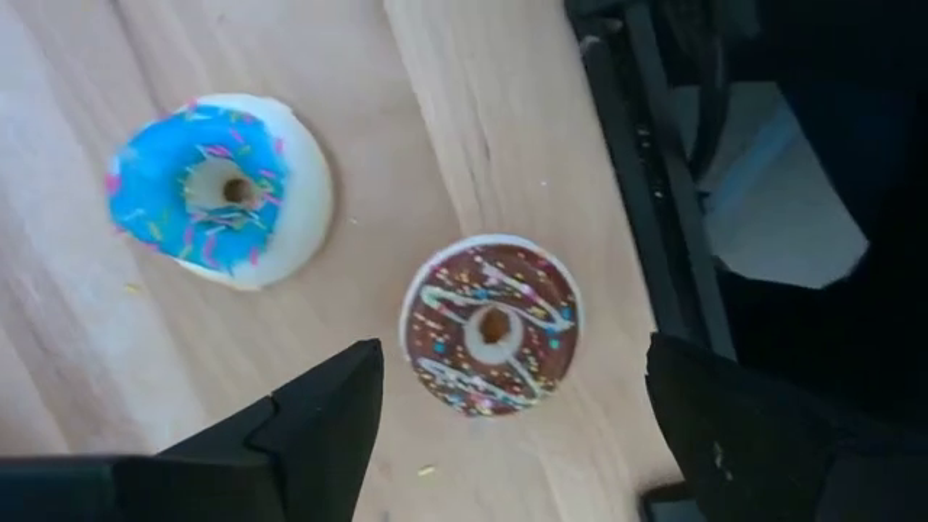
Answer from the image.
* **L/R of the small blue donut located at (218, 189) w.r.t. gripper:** Left
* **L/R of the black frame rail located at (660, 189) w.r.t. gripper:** Right
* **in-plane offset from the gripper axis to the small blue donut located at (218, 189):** Left by 7.6 cm, up by 3.2 cm
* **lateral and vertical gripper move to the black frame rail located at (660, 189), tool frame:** Right by 4.3 cm, up by 3.1 cm
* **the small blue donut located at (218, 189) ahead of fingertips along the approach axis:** 2.6 cm
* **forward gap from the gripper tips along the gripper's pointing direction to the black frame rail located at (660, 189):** 3.3 cm
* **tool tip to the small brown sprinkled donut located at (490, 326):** 1.1 cm
